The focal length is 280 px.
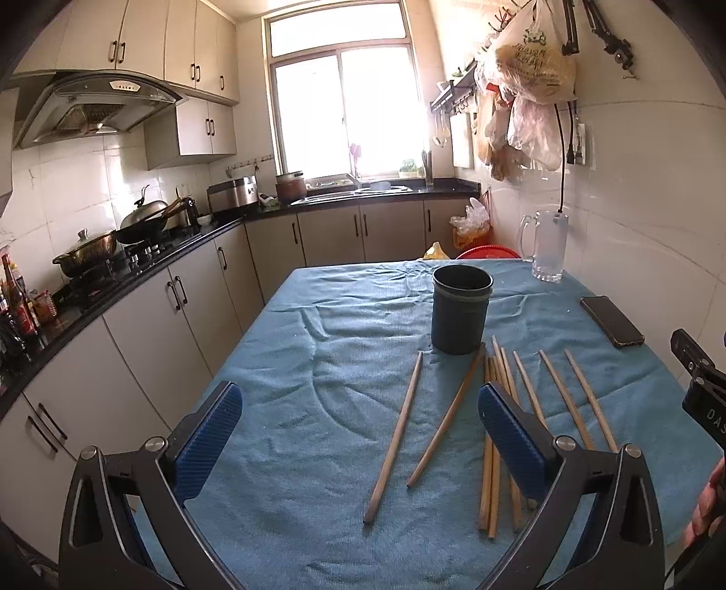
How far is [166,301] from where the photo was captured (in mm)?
908

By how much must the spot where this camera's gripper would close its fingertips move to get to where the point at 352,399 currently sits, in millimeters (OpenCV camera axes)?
(-10, 77, 178)

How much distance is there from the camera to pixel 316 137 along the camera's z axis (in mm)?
1902

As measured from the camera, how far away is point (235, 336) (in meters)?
1.46

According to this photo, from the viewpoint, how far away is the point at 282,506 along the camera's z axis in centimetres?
18.9

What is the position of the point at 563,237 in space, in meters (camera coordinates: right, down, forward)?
(0.446, -0.142, 0.486)

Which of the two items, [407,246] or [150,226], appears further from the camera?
[407,246]

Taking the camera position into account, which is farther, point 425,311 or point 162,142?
point 162,142

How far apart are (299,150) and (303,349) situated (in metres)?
2.06

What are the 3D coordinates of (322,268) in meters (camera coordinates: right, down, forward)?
(-0.098, -0.086, 0.705)

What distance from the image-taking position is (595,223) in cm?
52.3

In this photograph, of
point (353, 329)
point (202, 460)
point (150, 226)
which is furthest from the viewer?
point (150, 226)

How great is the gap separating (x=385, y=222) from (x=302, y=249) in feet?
1.72

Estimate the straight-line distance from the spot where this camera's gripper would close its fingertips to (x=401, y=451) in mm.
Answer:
160

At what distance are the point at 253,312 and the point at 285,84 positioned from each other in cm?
183.6

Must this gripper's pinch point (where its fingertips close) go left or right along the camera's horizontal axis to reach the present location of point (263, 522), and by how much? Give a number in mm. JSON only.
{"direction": "left", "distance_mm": 83}

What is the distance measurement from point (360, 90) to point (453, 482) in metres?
2.33

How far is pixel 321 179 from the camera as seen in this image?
80.75 inches

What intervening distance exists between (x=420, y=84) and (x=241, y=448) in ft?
7.40

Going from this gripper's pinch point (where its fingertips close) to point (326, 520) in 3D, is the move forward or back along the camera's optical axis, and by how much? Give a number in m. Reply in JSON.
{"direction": "forward", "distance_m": 0.047}

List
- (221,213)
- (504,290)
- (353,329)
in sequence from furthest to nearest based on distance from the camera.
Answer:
(221,213) → (504,290) → (353,329)

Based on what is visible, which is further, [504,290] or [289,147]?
[289,147]

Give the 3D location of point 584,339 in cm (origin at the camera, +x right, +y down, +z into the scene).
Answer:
(35.6, 5.9, 33.7)

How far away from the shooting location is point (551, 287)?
0.50 m

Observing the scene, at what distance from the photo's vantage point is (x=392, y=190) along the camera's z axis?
154.9 centimetres

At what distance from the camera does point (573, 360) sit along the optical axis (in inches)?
11.91

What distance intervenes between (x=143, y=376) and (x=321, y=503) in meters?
0.92
